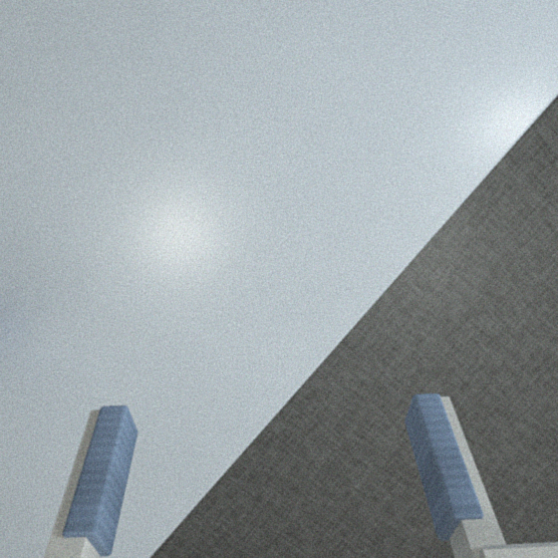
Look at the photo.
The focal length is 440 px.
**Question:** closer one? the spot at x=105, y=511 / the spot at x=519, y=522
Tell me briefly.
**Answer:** The spot at x=105, y=511 is the nearer one.

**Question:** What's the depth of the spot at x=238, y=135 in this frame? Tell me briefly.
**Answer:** Maybe 22.6 cm.

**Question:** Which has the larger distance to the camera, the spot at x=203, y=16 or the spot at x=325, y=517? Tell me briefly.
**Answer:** Looks like the spot at x=325, y=517.

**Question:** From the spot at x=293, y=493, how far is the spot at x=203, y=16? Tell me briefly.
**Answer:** They're about 94.0 cm apart.

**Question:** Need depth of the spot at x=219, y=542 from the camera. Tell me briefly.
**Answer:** That's 94.8 cm.

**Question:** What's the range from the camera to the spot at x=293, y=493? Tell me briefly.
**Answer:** Somewhere near 94.7 cm.

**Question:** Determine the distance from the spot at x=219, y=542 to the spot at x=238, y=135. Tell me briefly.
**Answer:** About 96.9 cm.

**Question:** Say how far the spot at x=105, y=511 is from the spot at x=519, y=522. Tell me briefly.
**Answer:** They're about 120.3 cm apart.

